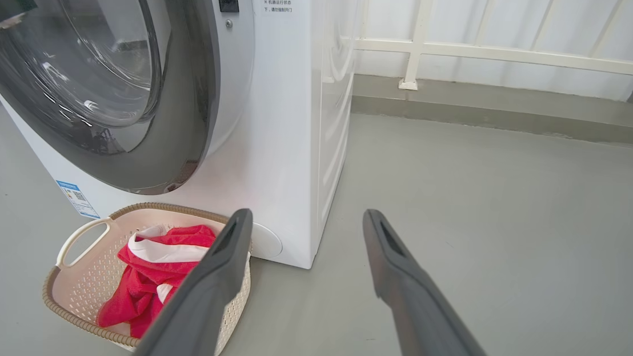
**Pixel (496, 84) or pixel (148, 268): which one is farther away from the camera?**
Pixel (496, 84)

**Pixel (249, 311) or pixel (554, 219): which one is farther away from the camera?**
Pixel (554, 219)

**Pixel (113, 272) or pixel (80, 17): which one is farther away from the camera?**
Pixel (113, 272)

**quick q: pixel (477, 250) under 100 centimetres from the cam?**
Yes

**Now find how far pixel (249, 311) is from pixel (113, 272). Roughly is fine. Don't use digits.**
Twenty-seven centimetres

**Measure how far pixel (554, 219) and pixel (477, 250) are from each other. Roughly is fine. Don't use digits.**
Twenty-six centimetres

